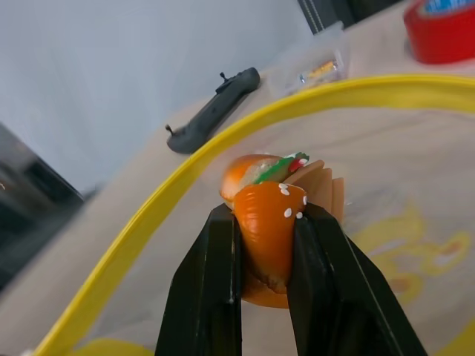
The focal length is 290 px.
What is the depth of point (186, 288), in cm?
6.2
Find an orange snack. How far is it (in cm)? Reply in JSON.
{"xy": [268, 207], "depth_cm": 7.4}
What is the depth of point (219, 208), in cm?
8.6
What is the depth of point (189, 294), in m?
0.061
